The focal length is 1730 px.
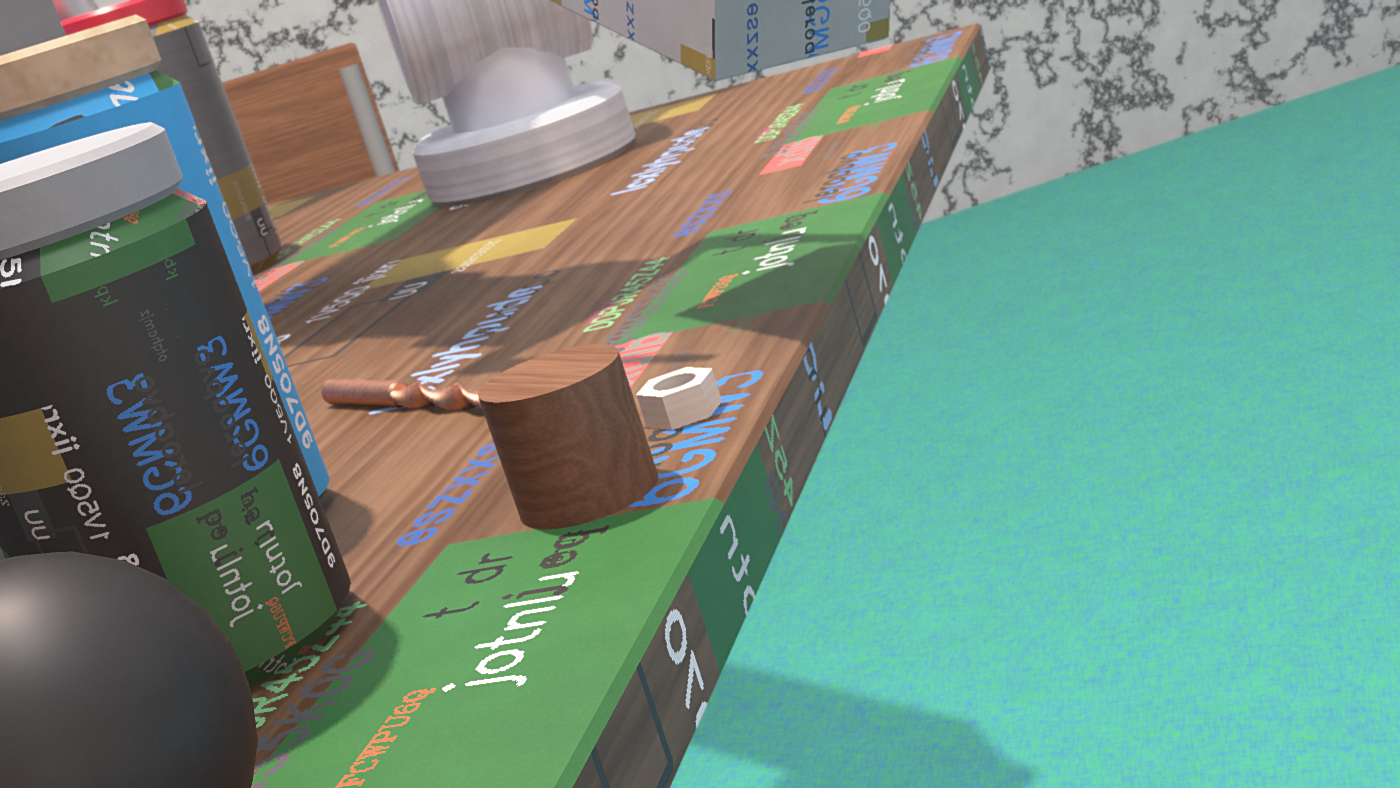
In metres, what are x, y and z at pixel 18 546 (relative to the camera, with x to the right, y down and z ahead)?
(-0.147, 0.033, 0.374)

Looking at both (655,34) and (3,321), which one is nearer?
(3,321)

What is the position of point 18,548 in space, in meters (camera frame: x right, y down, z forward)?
(-0.147, 0.033, 0.374)

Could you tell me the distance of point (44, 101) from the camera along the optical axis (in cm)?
43.5

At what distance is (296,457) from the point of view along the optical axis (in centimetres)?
39.7

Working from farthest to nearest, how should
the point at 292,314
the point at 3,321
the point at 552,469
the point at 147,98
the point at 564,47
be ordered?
1. the point at 564,47
2. the point at 292,314
3. the point at 147,98
4. the point at 552,469
5. the point at 3,321

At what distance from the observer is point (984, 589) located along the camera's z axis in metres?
2.209

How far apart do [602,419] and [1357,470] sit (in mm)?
2002

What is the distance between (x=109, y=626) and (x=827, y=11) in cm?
29.1

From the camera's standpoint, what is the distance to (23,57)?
1.416 ft

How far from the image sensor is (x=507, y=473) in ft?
1.412

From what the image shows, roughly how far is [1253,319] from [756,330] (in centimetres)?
247.9

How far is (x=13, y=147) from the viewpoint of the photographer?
0.436 metres

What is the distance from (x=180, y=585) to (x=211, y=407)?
0.039 meters

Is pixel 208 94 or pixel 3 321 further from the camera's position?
pixel 208 94

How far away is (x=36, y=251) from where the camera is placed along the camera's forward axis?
35.3 centimetres

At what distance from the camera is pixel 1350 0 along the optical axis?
4.170 meters
